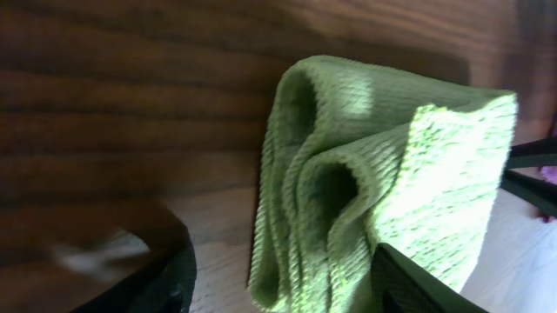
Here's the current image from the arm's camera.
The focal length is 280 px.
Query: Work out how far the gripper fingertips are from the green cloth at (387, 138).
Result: About 0.054 m
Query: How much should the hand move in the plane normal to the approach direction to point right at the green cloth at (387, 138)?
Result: 0.036 m to the right, 0.037 m up
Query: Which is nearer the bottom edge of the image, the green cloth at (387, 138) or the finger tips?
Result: The finger tips
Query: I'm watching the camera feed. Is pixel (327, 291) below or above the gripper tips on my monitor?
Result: Below
